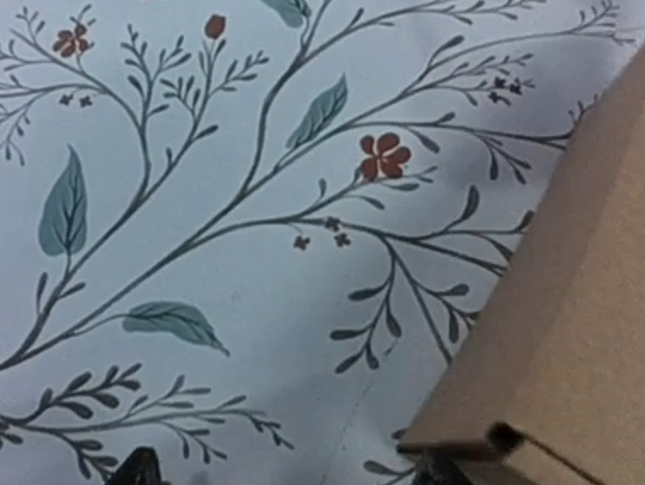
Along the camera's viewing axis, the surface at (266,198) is 152 millimetres out.
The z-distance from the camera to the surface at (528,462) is 73 millimetres.
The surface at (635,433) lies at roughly 74 millimetres from the camera.
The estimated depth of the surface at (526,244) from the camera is 138 millimetres.
